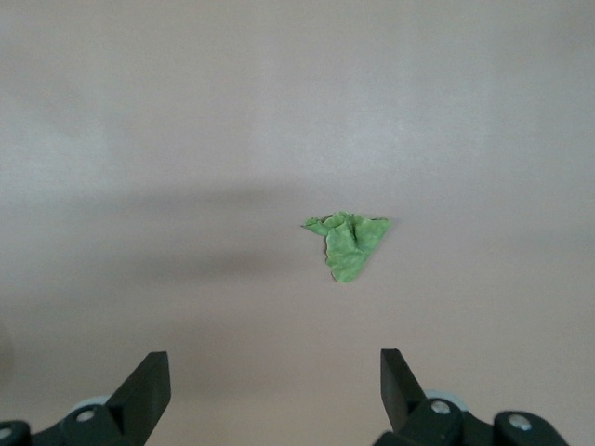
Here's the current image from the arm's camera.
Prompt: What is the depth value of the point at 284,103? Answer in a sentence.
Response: Looking through the camera, the point at 284,103 is about 0.496 m away.

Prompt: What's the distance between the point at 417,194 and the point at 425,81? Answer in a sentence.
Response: Measured in 3D, the distance from the point at 417,194 to the point at 425,81 is 0.155 m.

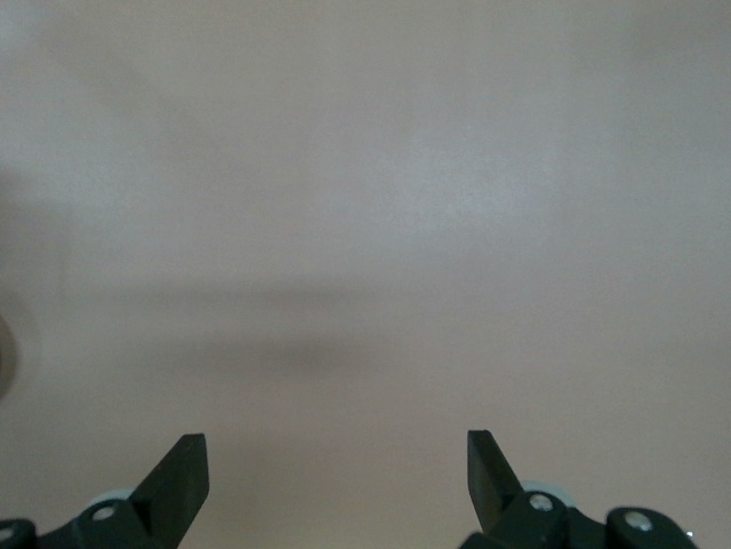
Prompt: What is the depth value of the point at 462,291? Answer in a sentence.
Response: Looking through the camera, the point at 462,291 is about 0.610 m away.

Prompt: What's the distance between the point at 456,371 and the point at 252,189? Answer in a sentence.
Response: Measured in 3D, the distance from the point at 456,371 to the point at 252,189 is 0.378 m.

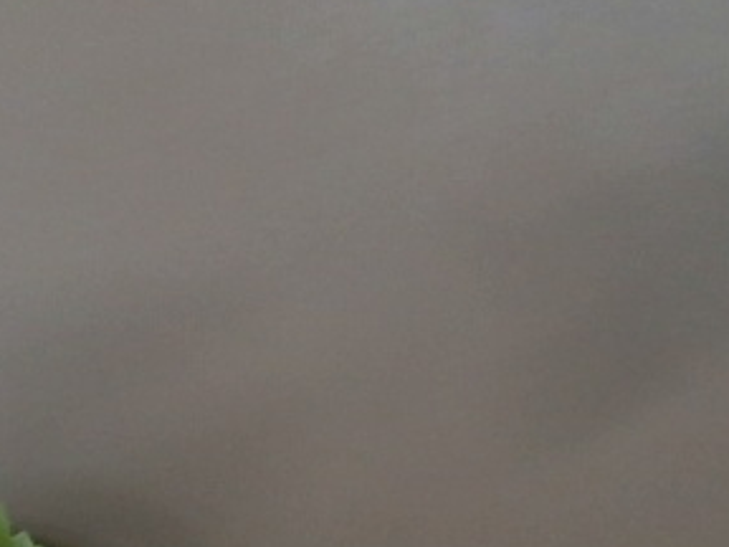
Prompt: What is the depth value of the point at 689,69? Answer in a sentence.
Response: Looking through the camera, the point at 689,69 is about 0.432 m away.

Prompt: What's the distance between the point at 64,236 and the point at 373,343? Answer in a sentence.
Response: Measured in 3D, the distance from the point at 64,236 to the point at 373,343 is 0.143 m.

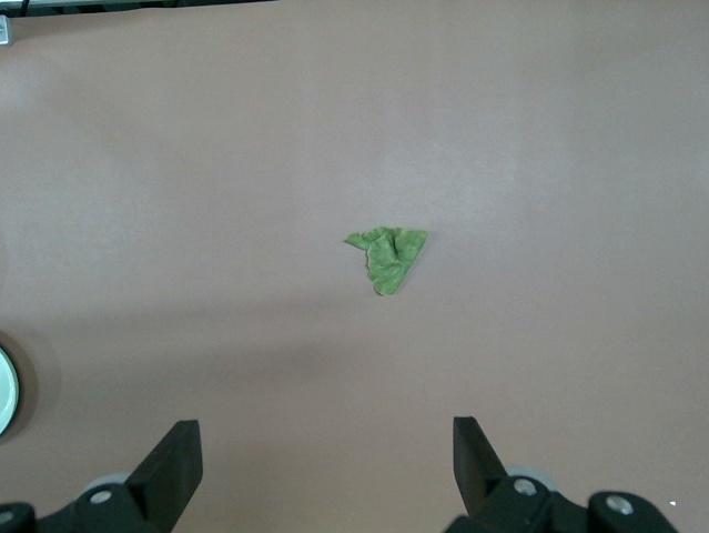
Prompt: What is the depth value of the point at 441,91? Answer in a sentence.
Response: Looking through the camera, the point at 441,91 is about 0.627 m away.

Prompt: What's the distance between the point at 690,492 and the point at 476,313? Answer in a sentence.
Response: Measured in 3D, the distance from the point at 690,492 to the point at 476,313 is 0.438 m.

